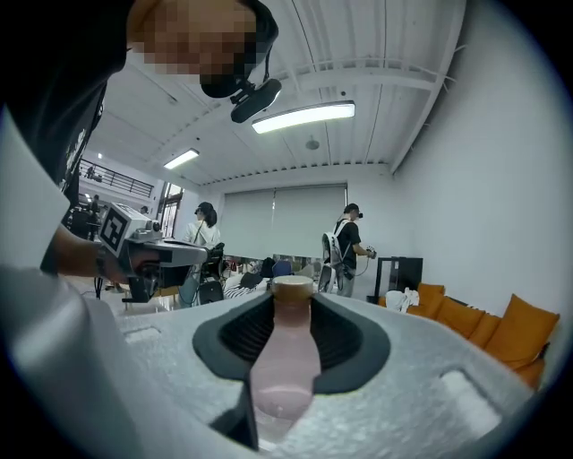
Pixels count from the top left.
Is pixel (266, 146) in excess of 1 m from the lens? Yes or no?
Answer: yes
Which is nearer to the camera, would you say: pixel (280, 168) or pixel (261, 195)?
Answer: pixel (280, 168)
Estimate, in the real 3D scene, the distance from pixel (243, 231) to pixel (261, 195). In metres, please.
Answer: 1.17 m
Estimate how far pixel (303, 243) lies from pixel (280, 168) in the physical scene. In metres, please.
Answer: 1.95 m
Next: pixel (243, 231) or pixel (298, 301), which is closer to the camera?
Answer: pixel (298, 301)
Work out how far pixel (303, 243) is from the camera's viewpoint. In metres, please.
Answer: 3.22 m
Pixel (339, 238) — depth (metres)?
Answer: 1.78 m
